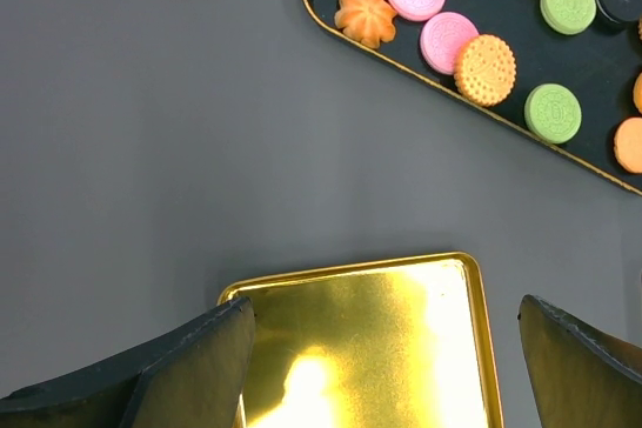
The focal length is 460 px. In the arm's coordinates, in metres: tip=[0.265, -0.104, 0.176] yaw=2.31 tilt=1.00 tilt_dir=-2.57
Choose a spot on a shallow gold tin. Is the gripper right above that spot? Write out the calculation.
Shallow gold tin: at (388, 342)
Spot straight below the gripper: (328, 303)
Gap right in the picture ~ 0.042 m
Gap up in the picture ~ -0.027 m
Picture right, in the arm's axes = (cos(yaw), sin(yaw)) = (cos(2.31), sin(2.31)) = (-0.674, 0.739)
Picture up, in the arm's axes = (-sin(yaw), cos(yaw)) = (-0.739, -0.674)
Move = gap right * picture right + gap up * picture up = 0.042 * (-0.674, 0.739) + (-0.027) * (-0.739, -0.674) = (-0.008, 0.049) m
New position = tip + move = (0.265, -0.104) + (-0.008, 0.049) = (0.257, -0.055) m
Distance to move = sqrt((-0.008)**2 + 0.049**2) = 0.050 m
Lined up (within 0.02 m)? 0.050 >= 0.02, so no
